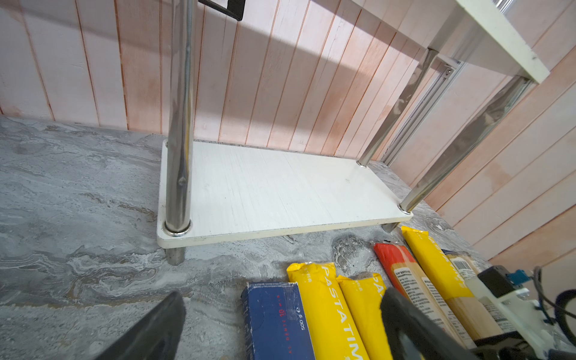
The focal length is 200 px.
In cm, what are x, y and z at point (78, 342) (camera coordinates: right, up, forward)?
(-19.2, -13.8, 18.8)

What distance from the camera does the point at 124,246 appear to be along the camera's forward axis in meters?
0.263

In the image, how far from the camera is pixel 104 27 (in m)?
0.353

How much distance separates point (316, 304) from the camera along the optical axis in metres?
0.268

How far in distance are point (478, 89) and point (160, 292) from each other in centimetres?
92.4

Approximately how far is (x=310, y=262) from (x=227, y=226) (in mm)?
165

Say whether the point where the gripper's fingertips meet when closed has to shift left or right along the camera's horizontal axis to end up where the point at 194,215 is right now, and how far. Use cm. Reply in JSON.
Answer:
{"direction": "left", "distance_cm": 11.1}

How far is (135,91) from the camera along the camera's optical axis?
0.424m

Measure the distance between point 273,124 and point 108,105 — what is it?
1.241 feet

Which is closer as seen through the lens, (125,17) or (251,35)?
(125,17)

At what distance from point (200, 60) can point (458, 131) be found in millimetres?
796

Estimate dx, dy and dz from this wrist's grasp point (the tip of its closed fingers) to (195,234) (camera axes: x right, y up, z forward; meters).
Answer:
(-0.102, -0.004, 0.143)

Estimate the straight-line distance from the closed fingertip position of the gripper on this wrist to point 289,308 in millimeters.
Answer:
169

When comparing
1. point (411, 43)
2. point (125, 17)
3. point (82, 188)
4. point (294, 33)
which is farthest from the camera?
point (411, 43)

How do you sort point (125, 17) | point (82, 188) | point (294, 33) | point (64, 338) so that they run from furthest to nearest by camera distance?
point (294, 33) > point (125, 17) > point (82, 188) > point (64, 338)

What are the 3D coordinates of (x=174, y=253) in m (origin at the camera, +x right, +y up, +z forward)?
(-0.137, -0.081, 0.254)

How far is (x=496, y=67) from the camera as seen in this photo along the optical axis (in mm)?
305

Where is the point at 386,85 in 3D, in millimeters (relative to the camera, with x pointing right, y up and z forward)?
(341, 305, 661)

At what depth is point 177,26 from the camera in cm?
13.6

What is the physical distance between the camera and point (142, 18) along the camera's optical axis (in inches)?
14.28

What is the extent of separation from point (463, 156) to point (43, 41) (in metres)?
0.750

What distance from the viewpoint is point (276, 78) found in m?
0.516

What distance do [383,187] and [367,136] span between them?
0.329m

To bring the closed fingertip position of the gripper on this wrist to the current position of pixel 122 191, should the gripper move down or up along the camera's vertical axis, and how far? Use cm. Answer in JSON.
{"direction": "up", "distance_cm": 4.2}

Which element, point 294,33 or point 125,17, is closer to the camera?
point 125,17

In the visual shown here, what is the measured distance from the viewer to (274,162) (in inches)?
16.19

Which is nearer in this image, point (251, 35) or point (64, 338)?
point (64, 338)
